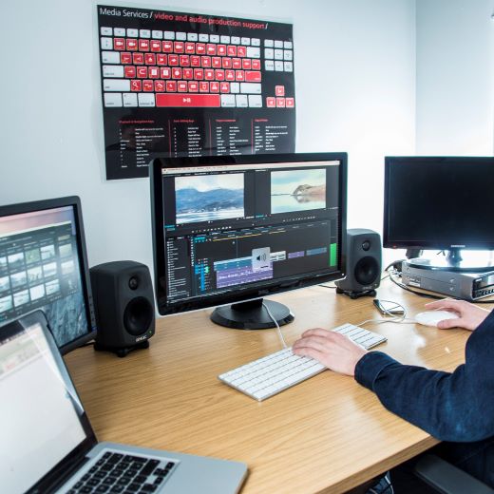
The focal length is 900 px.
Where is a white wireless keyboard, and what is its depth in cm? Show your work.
Position in the image: (288, 368)
Opposite edges: (233, 387), (381, 335)
Apparent span = sqrt((381 - 233)^2 + (387 - 335)^2) = 157 px
True span: about 37.8 cm
Distance from the camera = focal length * true span / apparent span = 900 * 37.8 / 157 = 216.7 cm
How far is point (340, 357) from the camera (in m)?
2.175
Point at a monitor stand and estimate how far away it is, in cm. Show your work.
Position in the image: (252, 314)
Opposite edges: (211, 316), (292, 313)
Apparent span = sqrt((292 - 211)^2 + (316 - 313)^2) = 81 px
True span: about 22.8 cm
Distance from the camera = focal length * true span / apparent span = 900 * 22.8 / 81 = 253.3 cm
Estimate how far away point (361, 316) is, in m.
2.543
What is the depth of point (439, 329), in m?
2.432
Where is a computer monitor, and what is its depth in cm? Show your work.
Position in the image: (245, 231)
Opposite edges: (154, 263), (344, 200)
Apparent span = sqrt((344 - 154)^2 + (263 - 200)^2) = 200 px
True span: about 54.7 cm
Distance from the camera = focal length * true span / apparent span = 900 * 54.7 / 200 = 246.2 cm
